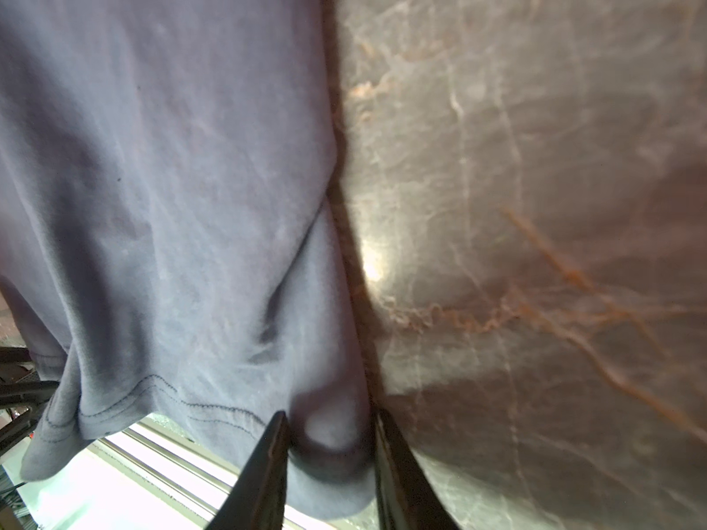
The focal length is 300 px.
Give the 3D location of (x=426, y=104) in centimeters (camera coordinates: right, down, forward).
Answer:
(1.5, -3.2, 6.5)

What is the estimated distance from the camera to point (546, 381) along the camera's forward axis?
0.248ft

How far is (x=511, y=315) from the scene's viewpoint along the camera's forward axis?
0.240 ft

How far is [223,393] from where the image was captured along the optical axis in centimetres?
11.0

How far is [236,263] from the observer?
3.28 inches

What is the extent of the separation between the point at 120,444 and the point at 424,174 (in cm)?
27.5

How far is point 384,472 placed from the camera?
0.258ft

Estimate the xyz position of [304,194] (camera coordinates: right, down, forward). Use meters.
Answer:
(-0.012, -0.016, 0.072)

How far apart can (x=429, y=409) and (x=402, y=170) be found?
6.5cm

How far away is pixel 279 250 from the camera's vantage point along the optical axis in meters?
0.08

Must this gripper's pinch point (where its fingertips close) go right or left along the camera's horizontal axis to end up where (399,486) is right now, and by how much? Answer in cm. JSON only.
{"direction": "right", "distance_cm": 1.8}

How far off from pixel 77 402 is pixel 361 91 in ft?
0.56

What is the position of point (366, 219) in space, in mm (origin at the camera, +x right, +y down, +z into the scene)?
(3, -11, 78)

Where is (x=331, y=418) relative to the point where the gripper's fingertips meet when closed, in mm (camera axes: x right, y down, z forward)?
(1, -7, -7)

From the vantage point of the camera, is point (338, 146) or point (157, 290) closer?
point (338, 146)

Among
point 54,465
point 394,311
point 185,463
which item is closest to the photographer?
point 394,311

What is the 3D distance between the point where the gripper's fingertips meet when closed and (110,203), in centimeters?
10.8

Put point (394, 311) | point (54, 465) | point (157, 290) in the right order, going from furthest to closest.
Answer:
point (54, 465)
point (157, 290)
point (394, 311)

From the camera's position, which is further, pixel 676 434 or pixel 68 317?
pixel 68 317

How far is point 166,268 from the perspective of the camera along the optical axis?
3.82 inches

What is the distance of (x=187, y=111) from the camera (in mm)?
72

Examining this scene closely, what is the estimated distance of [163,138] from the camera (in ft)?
0.25

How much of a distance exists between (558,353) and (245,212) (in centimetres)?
8.2

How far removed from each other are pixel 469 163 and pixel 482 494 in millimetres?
91

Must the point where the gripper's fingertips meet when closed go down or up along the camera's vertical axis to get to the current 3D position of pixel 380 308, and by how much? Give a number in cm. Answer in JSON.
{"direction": "up", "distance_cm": 3.8}

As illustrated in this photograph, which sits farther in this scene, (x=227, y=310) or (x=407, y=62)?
(x=227, y=310)

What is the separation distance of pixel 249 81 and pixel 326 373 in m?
0.07
